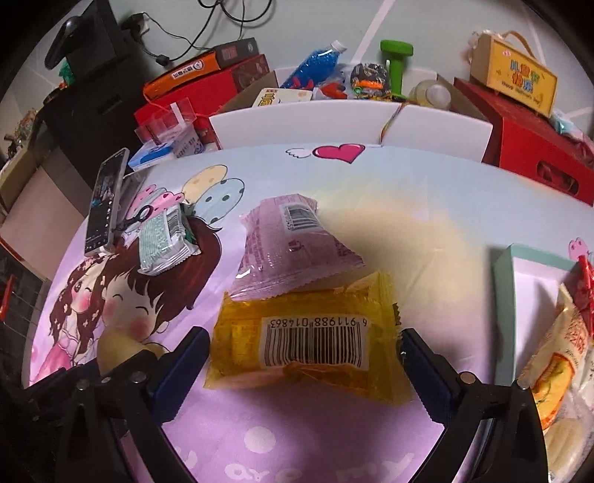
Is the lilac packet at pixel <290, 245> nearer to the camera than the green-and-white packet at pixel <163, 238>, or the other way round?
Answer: lilac packet
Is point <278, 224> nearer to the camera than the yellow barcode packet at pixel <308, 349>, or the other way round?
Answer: yellow barcode packet at pixel <308, 349>
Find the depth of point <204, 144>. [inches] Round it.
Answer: 18
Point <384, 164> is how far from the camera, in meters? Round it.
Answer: 0.20
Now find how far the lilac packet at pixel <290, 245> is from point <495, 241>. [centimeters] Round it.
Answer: 17
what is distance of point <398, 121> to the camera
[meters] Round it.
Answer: 0.22
